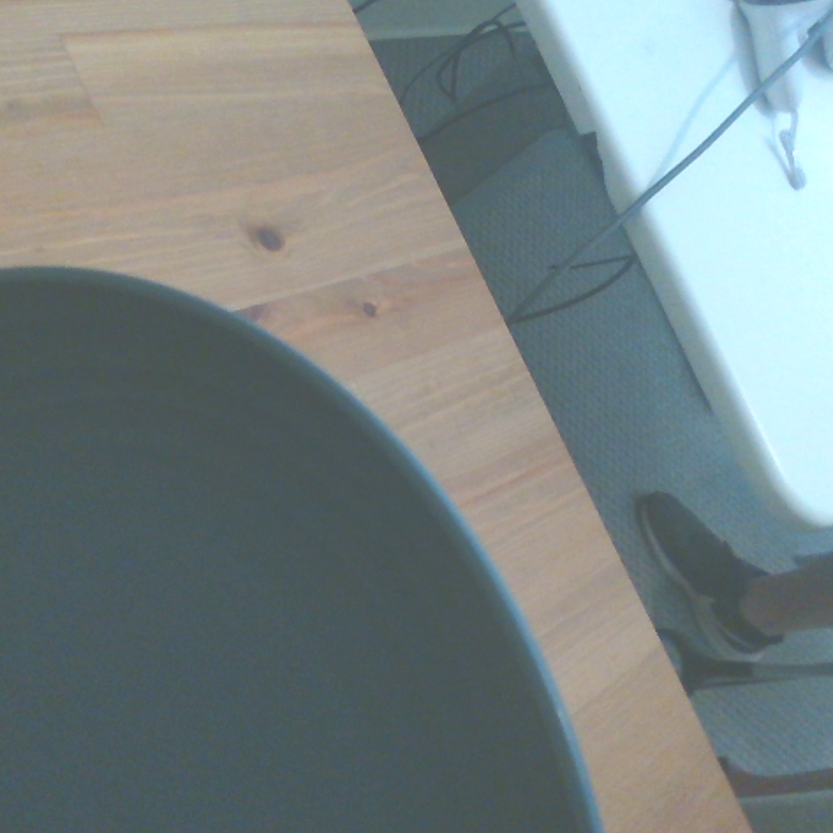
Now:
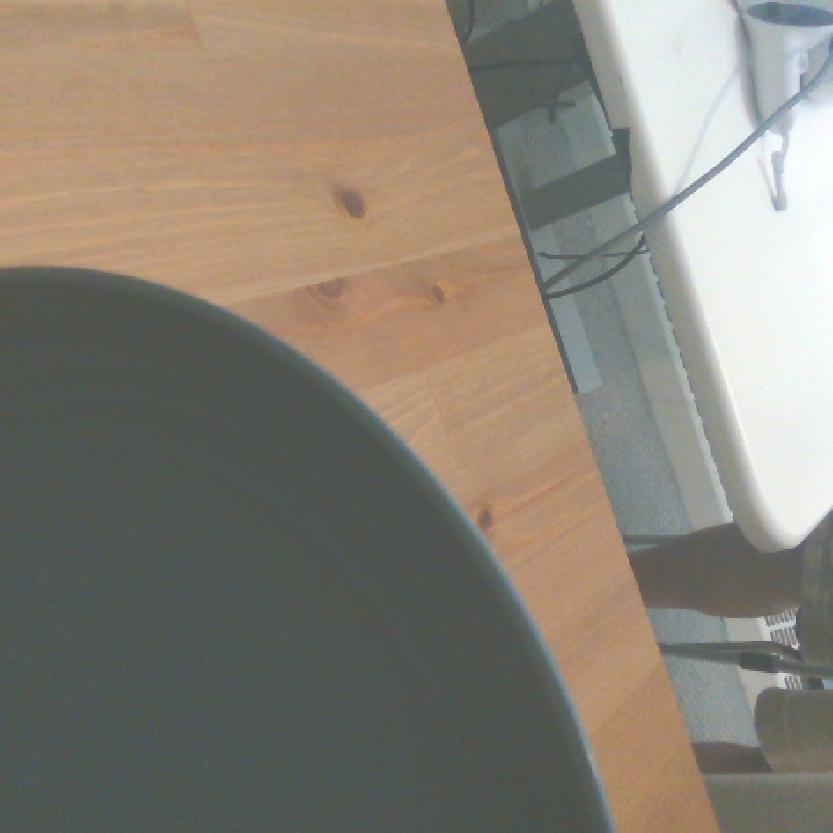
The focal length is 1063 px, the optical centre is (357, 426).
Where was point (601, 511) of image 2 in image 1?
[577, 499]
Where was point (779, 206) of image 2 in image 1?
[796, 185]
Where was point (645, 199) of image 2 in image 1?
[619, 197]
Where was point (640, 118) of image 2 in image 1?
[603, 119]
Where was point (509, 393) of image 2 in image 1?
[458, 394]
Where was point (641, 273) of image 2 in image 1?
hidden
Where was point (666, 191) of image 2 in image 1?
[640, 181]
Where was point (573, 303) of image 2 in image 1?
hidden
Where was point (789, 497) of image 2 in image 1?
[820, 473]
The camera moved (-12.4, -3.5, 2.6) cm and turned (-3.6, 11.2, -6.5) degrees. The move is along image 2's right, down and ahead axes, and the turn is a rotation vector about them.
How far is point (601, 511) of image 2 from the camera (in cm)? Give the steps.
Match in image 1: (577, 499)
Lens distortion: small
Corrected for the turn = (577, 499) rotated by (3.6, -11.2, 6.5) degrees = (361, 443)
Disparity in x = 361 - 601 = -240 px
Pixels from centre = 361 - 357 = 4 px
Depth = (focal length × move right - pixels from centre × move ahead) / disparity = (1063 × (-12.4) - 4 × 2.6) / (-240) = (-13181.2 - 10.4) / (-240) = -13191.6 / (-240) = 55.0 cm
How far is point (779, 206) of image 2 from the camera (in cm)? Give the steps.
Match in image 1: (796, 185)
Lens distortion: small
Corrected for the turn = (796, 185) rotated by (3.6, -11.2, 6.5) degrees = (599, 168)
Disparity in x = 599 - 779 = -180 px
Pixels from centre = 599 - 357 = 242 px
Depth = (focal length × move right - pixels from centre × move ahead) / disparity = (1063 × (-12.4) - 242 × 2.6) / (-180) = (-13181.2 - 629.2) / (-180) = -13810.4 / (-180) = 76.7 cm
